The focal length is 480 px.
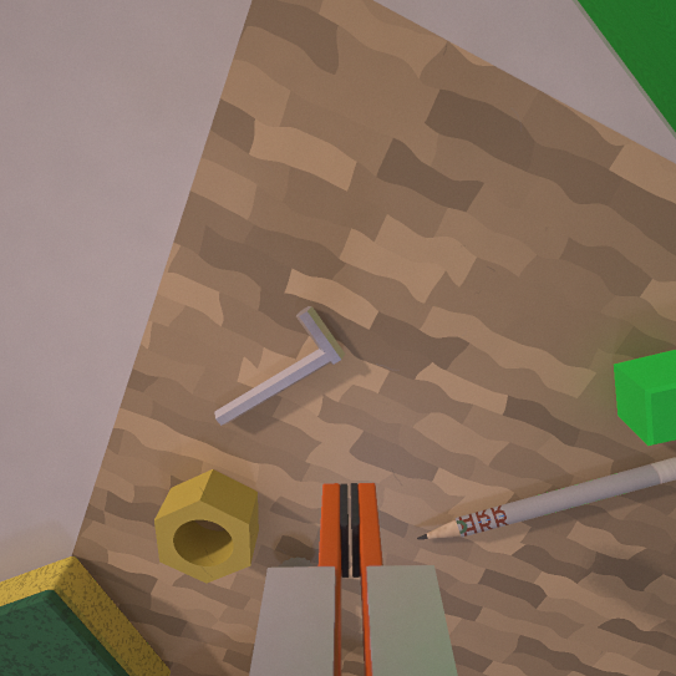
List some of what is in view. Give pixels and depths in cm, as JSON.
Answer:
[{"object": "nut", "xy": [204, 543], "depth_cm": 21.5}, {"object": "sponge", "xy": [66, 634], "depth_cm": 21.4}, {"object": "cube", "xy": [654, 396], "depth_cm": 16.7}, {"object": "hex key", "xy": [290, 374], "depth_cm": 18.6}, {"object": "pen", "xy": [562, 499], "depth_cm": 20.4}]

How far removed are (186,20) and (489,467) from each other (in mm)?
199

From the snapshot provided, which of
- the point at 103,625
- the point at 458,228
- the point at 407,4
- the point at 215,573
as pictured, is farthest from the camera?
the point at 103,625

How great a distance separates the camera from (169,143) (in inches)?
6.43

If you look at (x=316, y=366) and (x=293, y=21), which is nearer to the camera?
(x=293, y=21)

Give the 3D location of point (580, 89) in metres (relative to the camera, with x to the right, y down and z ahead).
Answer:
(0.078, -0.080, 0.155)

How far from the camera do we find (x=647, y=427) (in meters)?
0.173

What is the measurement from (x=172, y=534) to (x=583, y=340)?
7.13 inches

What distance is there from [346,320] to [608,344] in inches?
3.98

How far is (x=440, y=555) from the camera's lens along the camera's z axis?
22.6 centimetres

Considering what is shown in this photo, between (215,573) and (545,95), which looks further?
(215,573)

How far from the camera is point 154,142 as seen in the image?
163 mm

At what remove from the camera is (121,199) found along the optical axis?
0.170 m

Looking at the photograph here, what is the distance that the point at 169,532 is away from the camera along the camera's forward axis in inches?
7.80

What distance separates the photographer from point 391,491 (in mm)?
213

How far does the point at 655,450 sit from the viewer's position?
0.203 metres

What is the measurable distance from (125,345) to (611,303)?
0.187m

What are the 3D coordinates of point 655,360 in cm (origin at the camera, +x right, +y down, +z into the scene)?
(12.0, 0.9, 18.2)
